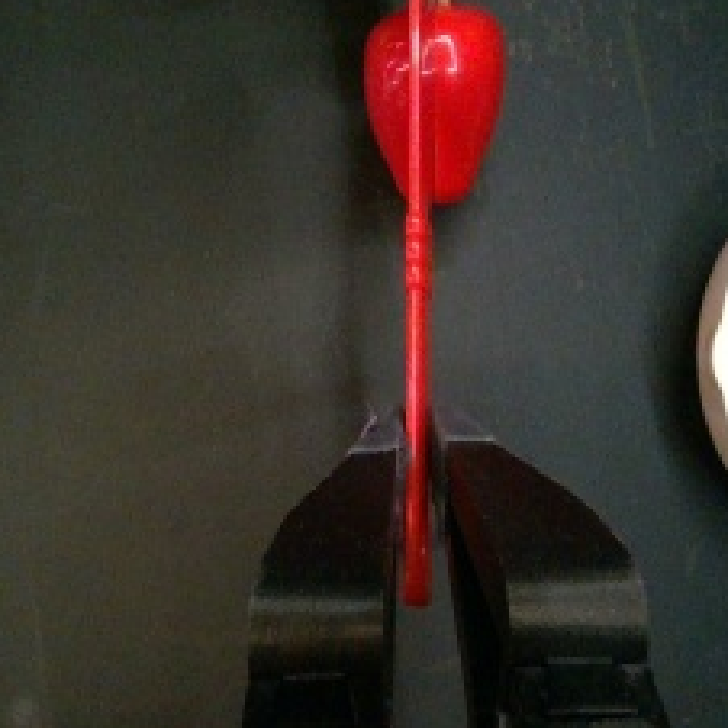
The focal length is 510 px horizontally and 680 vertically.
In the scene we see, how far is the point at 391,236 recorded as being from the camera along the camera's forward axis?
0.228 meters

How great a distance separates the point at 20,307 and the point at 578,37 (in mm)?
273

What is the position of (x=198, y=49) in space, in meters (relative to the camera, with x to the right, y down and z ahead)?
(-0.078, -0.110, 0.240)

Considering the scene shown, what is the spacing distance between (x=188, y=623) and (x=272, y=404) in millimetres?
79

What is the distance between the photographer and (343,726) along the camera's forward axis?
6.7 cm

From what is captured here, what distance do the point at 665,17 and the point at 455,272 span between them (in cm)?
13.6

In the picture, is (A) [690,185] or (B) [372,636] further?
(A) [690,185]

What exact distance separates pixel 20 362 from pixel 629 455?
0.896ft

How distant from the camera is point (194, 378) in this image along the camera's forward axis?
0.227 m

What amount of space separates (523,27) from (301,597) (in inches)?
9.19

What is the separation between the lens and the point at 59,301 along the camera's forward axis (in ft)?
0.763

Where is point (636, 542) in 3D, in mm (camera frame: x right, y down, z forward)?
(119, 59, 215)

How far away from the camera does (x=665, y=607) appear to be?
21.2 centimetres

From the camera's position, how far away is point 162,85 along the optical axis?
0.785 ft

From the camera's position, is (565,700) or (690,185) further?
(690,185)

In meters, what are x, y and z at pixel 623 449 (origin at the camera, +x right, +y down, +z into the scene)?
(0.114, 0.028, 0.218)

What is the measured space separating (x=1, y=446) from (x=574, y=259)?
264 millimetres

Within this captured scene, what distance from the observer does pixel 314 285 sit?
0.747ft

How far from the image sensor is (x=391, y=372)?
223 millimetres

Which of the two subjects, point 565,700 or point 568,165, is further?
point 568,165

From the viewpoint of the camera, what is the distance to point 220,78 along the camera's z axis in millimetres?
238
